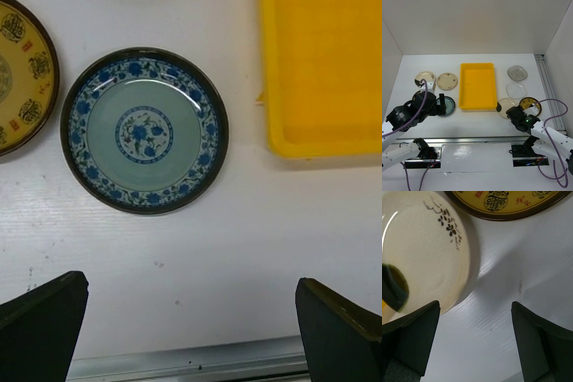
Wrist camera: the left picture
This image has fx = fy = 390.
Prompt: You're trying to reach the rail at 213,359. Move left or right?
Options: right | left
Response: right

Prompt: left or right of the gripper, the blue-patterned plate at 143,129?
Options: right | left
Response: left

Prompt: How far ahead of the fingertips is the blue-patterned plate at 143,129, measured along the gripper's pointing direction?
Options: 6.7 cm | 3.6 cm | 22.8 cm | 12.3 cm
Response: 22.8 cm

